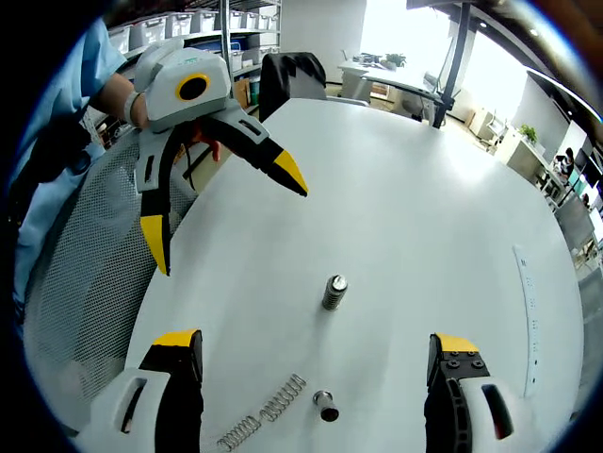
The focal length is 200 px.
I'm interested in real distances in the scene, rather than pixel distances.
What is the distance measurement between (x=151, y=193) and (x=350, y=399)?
9.85 inches

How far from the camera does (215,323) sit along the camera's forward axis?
0.178 metres

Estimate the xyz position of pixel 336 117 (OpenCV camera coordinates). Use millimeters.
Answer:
(70, -321, 448)

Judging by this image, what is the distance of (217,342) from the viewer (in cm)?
16.7

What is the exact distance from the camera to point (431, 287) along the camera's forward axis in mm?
205

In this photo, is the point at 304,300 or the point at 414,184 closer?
the point at 304,300

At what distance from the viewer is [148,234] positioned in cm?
12.0

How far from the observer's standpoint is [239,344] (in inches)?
6.61

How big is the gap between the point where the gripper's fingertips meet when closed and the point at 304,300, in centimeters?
7.2

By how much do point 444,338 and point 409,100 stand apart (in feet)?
9.231

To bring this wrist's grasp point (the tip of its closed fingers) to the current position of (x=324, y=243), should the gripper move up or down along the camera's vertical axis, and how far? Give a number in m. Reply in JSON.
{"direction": "up", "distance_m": 0.059}

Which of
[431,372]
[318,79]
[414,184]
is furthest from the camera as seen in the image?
[318,79]

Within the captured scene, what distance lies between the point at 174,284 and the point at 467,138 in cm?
416.7

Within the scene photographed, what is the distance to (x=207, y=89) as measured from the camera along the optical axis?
109 millimetres

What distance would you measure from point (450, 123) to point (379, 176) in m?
4.181

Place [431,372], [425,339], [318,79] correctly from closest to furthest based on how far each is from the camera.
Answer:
1. [431,372]
2. [425,339]
3. [318,79]

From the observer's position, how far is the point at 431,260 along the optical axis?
226 millimetres

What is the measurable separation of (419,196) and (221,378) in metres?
0.367

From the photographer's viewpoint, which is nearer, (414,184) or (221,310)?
(221,310)

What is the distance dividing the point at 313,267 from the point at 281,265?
0.035m

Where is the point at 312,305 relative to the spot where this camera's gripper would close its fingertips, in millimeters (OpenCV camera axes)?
(-1, 3, 69)

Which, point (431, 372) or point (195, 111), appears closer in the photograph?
point (431, 372)

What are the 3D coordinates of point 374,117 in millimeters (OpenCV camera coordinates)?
(185, -353, 473)

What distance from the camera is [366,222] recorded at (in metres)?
0.255

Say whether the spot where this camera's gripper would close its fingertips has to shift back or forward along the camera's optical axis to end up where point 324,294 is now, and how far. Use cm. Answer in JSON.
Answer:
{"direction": "forward", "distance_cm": 6.0}

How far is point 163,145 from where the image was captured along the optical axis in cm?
12.4

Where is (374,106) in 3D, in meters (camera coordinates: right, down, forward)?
(1.038, -2.161, 2.566)
